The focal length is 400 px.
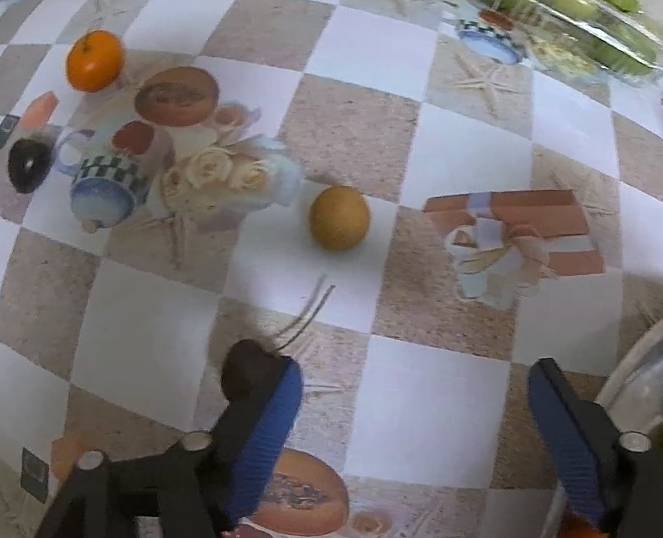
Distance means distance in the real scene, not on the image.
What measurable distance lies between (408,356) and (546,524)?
9.6cm

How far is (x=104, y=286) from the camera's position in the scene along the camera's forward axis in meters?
0.166

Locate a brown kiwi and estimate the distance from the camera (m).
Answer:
[339,218], 0.157 m

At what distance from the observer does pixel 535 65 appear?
0.690 ft

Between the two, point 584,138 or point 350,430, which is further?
point 584,138

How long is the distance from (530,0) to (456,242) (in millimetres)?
187

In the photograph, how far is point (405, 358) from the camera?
0.165 metres

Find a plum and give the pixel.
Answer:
(26, 165)

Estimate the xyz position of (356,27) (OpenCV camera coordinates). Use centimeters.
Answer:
(0.9, -14.5, 20.7)

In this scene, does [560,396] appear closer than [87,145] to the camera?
Yes

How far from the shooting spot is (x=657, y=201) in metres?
0.193

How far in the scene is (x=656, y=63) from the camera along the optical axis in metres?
0.183

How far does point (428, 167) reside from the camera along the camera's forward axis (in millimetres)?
187

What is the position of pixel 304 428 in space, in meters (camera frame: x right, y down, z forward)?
(-0.013, 0.066, 0.156)

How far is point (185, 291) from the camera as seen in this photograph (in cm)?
16.8

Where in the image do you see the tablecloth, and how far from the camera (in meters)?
(391, 74), 0.199 meters

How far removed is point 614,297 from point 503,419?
0.310 feet

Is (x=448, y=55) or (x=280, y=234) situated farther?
(x=448, y=55)

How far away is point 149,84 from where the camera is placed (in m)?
0.193

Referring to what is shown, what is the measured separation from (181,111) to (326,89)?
7.9cm
